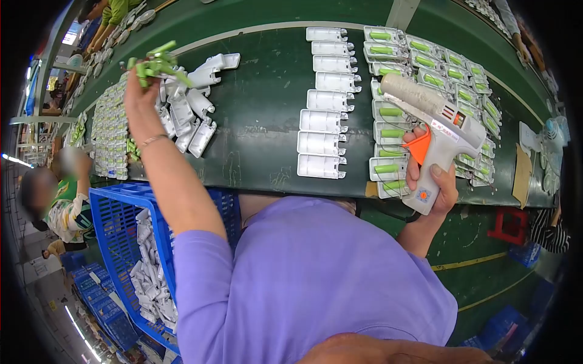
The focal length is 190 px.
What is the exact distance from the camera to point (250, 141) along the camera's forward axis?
387 mm

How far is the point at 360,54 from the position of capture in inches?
12.14

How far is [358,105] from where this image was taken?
33.4 cm

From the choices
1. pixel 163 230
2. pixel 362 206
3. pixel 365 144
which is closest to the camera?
pixel 163 230

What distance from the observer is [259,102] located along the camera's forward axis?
372 millimetres

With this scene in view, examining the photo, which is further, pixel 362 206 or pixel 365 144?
pixel 362 206

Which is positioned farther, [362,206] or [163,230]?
[362,206]

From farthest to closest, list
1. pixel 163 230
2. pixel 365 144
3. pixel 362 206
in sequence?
pixel 362 206
pixel 365 144
pixel 163 230

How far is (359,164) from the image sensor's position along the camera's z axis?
356mm

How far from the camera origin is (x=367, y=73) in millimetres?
318

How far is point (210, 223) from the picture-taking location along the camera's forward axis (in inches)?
9.91

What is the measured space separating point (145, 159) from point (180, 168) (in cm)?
6.5

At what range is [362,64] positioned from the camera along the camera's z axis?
31.6cm

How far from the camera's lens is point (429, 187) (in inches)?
8.07

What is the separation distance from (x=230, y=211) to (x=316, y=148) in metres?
0.432

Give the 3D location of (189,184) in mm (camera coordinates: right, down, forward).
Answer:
(-147, -5, 243)

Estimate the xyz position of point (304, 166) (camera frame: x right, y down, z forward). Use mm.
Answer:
(28, -42, 367)

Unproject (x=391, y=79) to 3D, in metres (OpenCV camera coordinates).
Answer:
(0.138, -0.150, 0.197)

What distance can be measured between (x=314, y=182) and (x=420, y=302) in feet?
0.947

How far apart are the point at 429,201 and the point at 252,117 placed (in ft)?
1.208

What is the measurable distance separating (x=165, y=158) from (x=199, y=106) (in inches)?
8.42

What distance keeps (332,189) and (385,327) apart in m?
0.280
